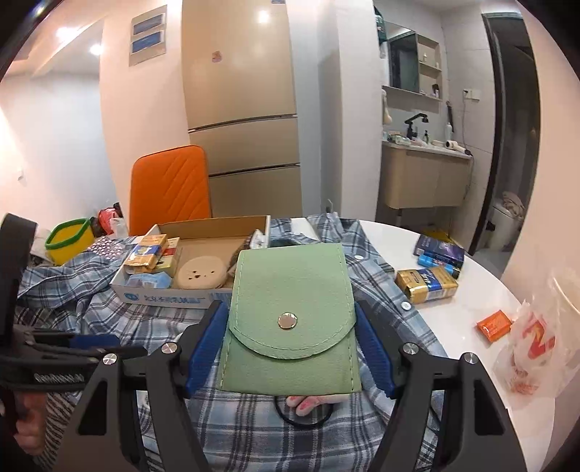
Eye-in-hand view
Point 446,354 or point 270,89, which one's closer?
Point 446,354, it seems.
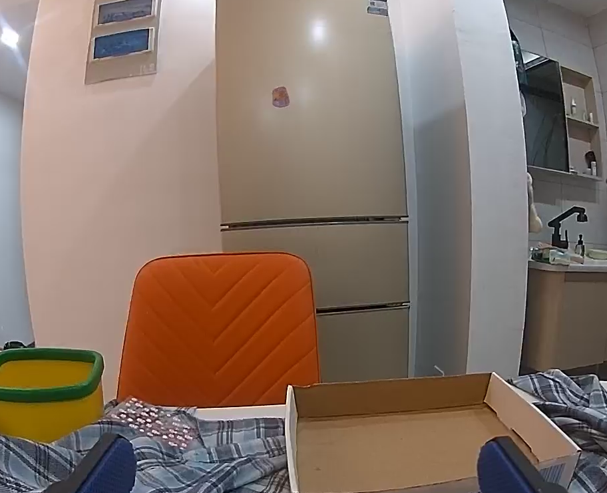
Point 231,255 or point 30,123, which one's closer?
Point 231,255, it seems.
